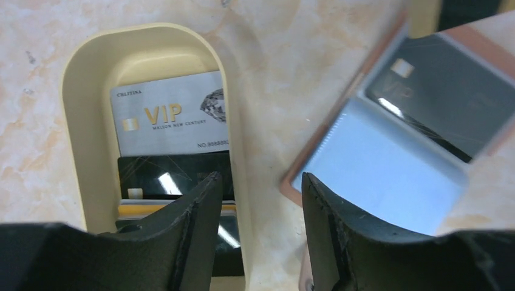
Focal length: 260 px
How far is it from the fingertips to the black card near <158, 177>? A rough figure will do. 0.08m
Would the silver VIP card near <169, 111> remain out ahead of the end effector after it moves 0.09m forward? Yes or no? No
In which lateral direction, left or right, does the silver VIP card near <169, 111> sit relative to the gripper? Left
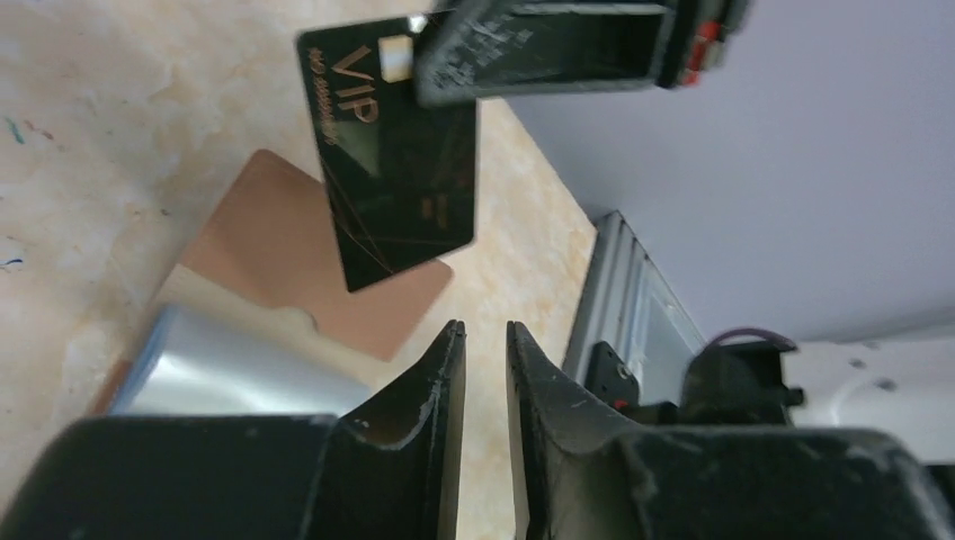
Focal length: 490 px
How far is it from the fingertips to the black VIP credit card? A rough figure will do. 0.06m
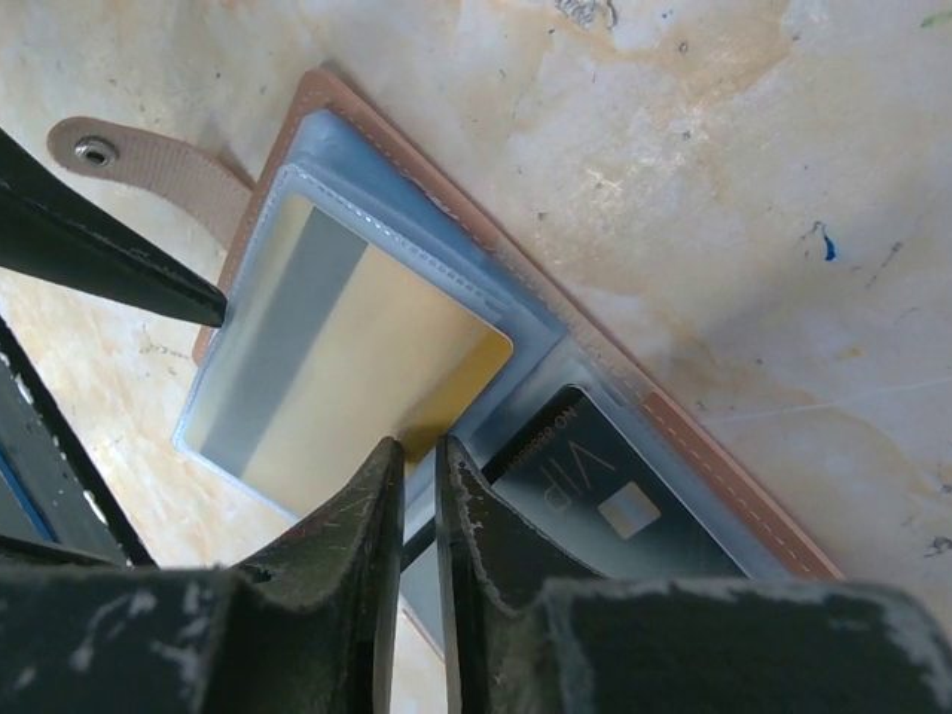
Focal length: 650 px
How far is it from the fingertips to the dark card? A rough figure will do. 0.04m
